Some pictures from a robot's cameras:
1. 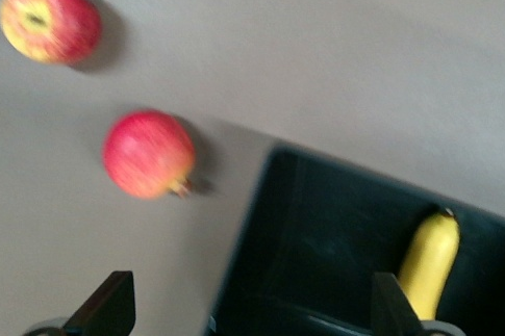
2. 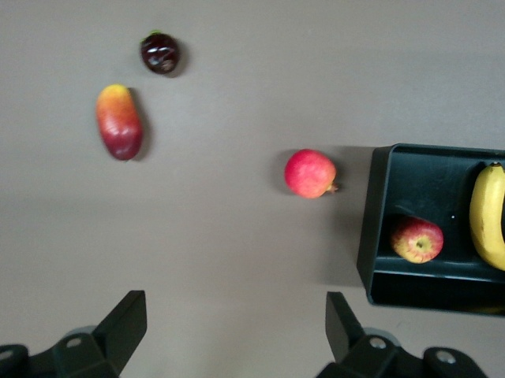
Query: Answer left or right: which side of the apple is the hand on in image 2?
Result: Left.
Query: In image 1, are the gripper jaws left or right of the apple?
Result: Right.
